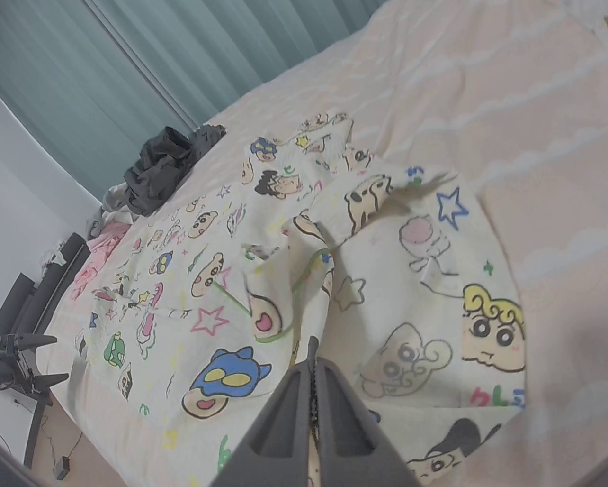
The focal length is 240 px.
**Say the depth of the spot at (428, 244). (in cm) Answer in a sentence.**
The estimated depth of the spot at (428, 244) from the camera is 14.4 centimetres.

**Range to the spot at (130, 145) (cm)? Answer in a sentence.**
In camera coordinates, the spot at (130, 145) has a depth of 167.5 centimetres.

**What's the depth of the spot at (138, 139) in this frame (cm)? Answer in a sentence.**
The distance from the camera to the spot at (138, 139) is 163.9 centimetres.

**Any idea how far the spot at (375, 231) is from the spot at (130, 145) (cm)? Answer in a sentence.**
Measured point to point, the spot at (375, 231) and the spot at (130, 145) are 226.4 centimetres apart.

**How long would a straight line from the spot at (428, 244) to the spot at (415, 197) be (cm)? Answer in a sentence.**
The spot at (428, 244) and the spot at (415, 197) sit about 3.4 centimetres from each other.

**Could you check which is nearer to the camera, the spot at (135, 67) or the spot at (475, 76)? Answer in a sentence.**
Between the spot at (135, 67) and the spot at (475, 76), the one more in the foreground is the spot at (475, 76).

